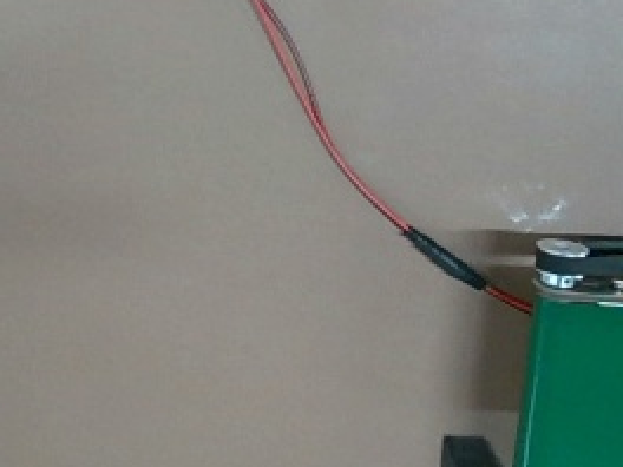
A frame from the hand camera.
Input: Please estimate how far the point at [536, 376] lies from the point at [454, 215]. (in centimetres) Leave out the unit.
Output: 10.4
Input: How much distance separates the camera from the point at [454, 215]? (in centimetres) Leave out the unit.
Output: 57.1
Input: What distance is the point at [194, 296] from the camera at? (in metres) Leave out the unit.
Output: 0.570
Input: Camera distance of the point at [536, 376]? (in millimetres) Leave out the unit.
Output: 533
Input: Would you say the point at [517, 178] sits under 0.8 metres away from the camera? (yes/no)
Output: yes
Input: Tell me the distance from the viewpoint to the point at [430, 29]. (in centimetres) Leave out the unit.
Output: 53.7
